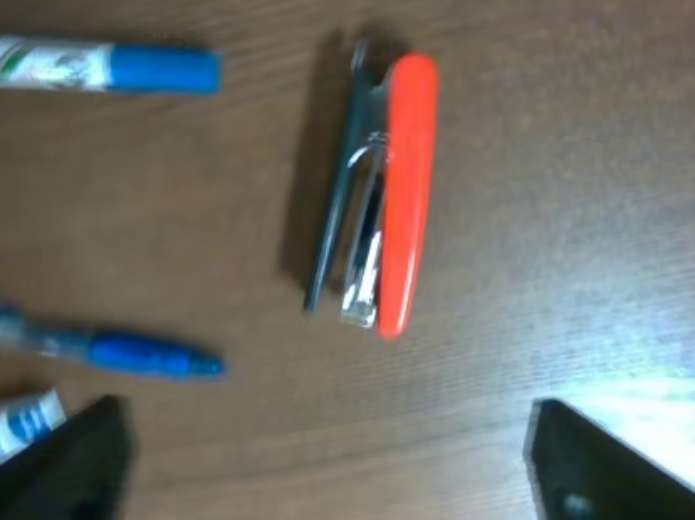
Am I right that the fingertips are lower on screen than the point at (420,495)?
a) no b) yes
a)
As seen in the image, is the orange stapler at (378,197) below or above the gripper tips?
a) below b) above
b)
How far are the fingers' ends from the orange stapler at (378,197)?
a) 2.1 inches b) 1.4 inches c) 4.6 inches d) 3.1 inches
c)
